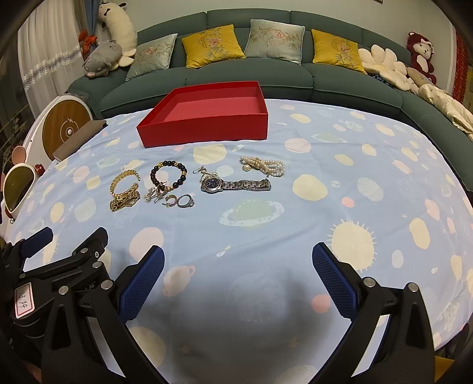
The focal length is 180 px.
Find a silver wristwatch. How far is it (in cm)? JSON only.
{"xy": [212, 184], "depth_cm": 23.9}
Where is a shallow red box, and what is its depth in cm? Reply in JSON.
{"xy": [219, 111], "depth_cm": 40.5}
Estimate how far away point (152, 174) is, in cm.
26.2
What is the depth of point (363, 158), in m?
0.263
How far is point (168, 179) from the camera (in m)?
0.256
